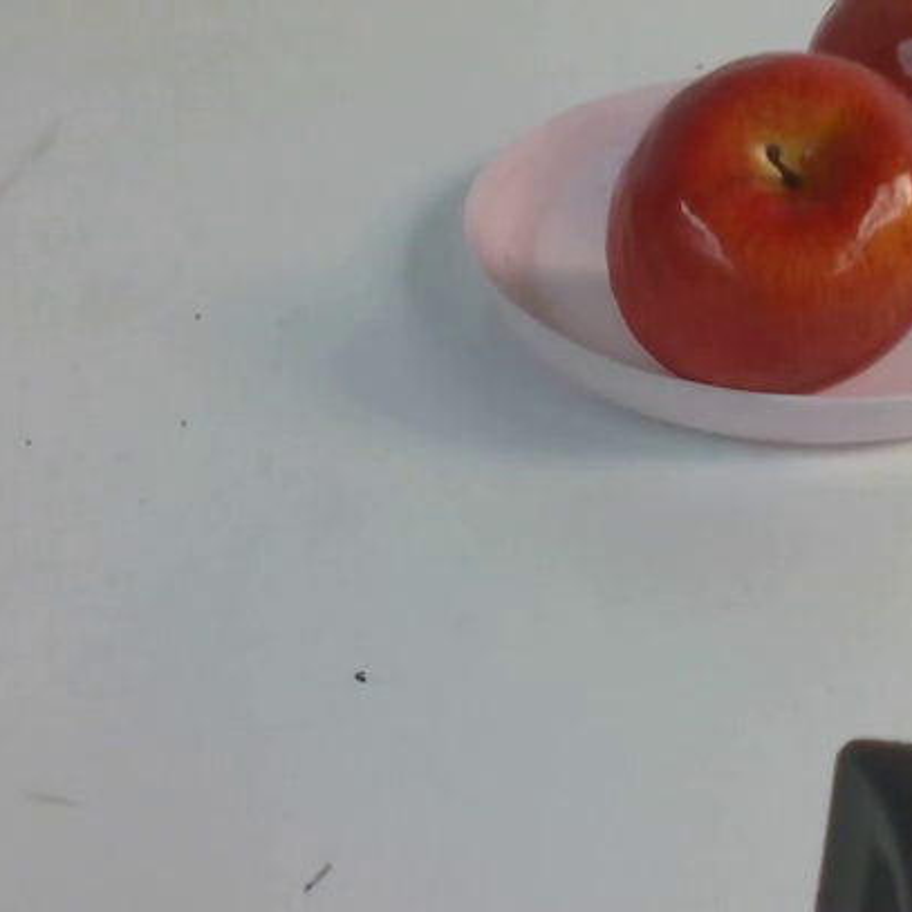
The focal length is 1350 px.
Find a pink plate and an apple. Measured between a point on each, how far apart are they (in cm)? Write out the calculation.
Pink plate: pixel (561, 225), depth ≈ 42.3 cm
Apple: pixel (780, 220), depth ≈ 30.3 cm
Difference across the image ≈ 4.6 cm
Depth difference = 42.3 - 30.3 = 12.0 cm
Total distance = √(difference across the image² + depth difference²) = √(4.6² + 12.0²) = 12.9 cm
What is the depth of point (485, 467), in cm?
34.5
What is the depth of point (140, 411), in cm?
37.5
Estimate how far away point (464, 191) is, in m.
0.454
